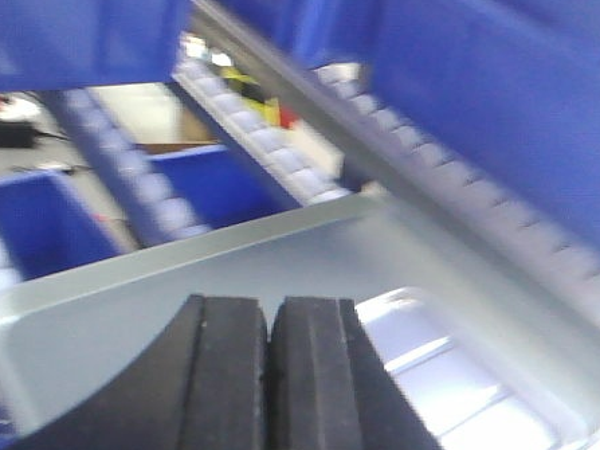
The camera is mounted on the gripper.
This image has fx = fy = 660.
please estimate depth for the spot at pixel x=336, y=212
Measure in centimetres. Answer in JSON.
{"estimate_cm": 55.1}
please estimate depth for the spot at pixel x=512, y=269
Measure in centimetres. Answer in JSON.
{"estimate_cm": 54.9}
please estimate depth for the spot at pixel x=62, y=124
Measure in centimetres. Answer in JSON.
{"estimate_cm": 63.8}
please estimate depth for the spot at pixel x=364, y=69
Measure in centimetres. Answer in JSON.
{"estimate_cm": 79.2}
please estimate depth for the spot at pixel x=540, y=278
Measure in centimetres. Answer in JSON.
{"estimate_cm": 53.3}
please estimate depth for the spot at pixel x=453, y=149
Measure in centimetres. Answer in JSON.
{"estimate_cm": 71.3}
